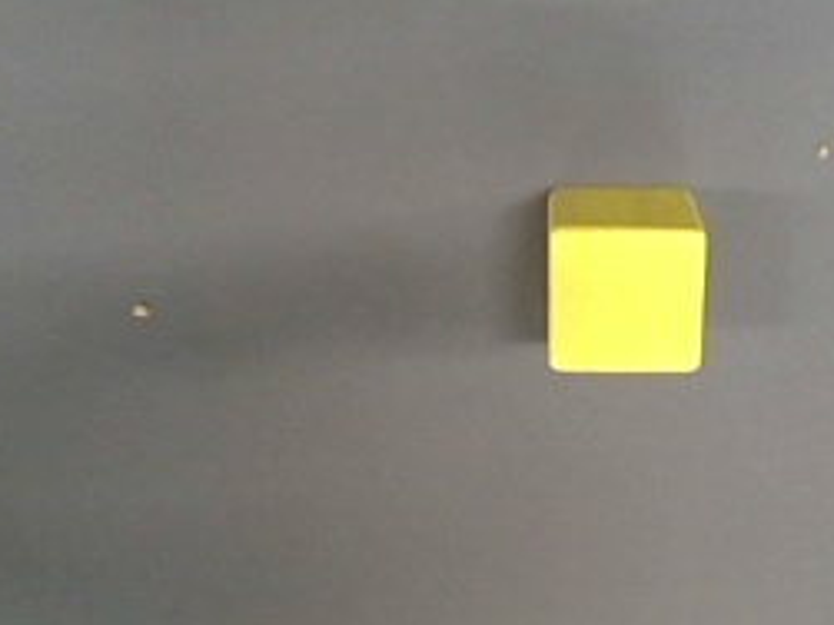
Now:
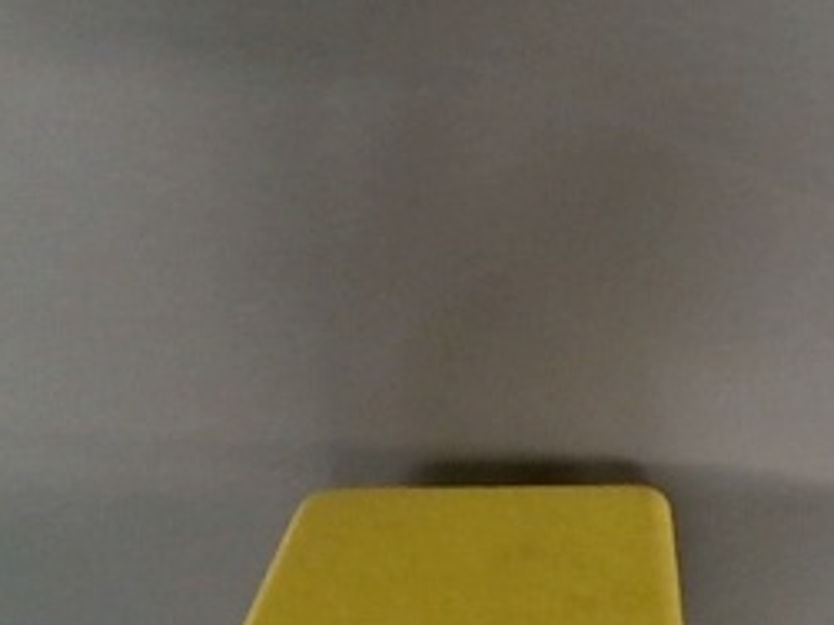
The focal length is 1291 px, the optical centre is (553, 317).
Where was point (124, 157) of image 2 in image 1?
[452, 102]
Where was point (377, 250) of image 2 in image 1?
[555, 122]
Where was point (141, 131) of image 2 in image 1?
[458, 90]
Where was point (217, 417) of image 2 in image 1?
[497, 204]
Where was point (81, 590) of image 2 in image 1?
[443, 295]
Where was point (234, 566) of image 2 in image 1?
[509, 270]
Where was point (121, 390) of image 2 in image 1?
[456, 200]
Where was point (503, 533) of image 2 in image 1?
[627, 209]
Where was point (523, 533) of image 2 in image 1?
[635, 208]
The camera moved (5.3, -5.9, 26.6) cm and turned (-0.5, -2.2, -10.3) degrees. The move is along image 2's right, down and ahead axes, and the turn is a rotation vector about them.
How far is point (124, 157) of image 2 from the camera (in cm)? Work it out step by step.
In image 1: (452, 102)
Lens distortion: small
Without the rotation = (452, 102) rotated by (0.5, 2.2, 10.3) degrees = (542, 81)
Disparity in x = 542 − 124 = 418 px
Pixels from centre = 542 − 553 = -11 px
Depth = (focal length × move right − pixels from centre × move ahead) / disparity = (1291 × 5.3 − (-11) × 26.6) / 418 = (6842.3 − (-292.6)) / 418 = 7134.9 / 418 = 17.1 cm
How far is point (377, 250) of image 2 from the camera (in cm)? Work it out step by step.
In image 1: (555, 122)
Lens distortion: small
Without the rotation = (555, 122) rotated by (0.5, 2.2, 10.3) degrees = (640, 118)
Disparity in x = 640 − 377 = 263 px
Pixels from centre = 640 − 553 = 87 px
Depth = (focal length × move right − pixels from centre × move ahead) / disparity = (1291 × 5.3 − 87 × 26.6) / 263 = (6842.3 − 2314.2) / 263 = 4528.1 / 263 = 17.2 cm
